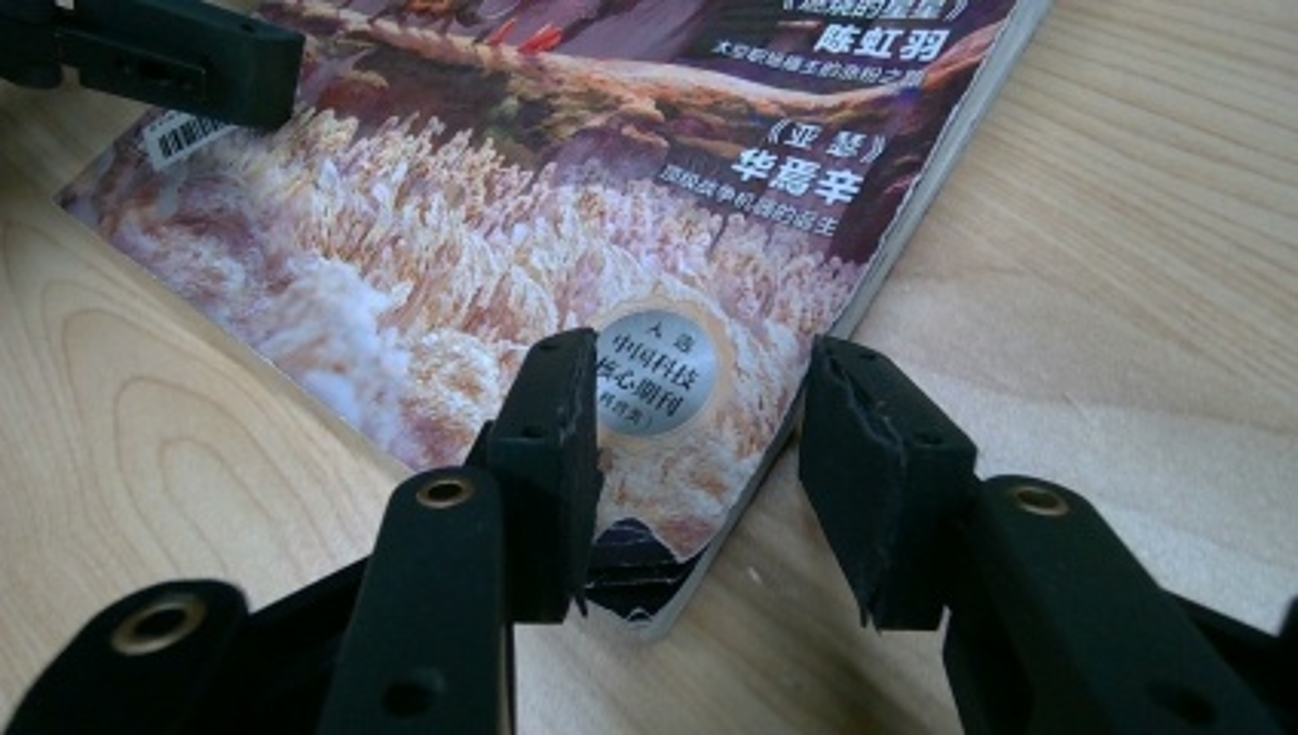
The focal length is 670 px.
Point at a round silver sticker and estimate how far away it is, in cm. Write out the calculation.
Position in the image: (656, 372)
Edge pixels: (656, 310), (656, 433)
Size in the image = 433 - 310 = 123 px
Physical size ≈ 1.9 cm
Distance from the camera = focal length × physical size / size in the image = 670 × 1.9 / 123 = 10.3 cm
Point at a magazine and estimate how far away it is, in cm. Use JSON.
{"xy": [647, 169], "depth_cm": 12.9}
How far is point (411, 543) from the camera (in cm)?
6.0
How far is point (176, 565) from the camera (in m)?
0.123
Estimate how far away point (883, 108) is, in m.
0.118
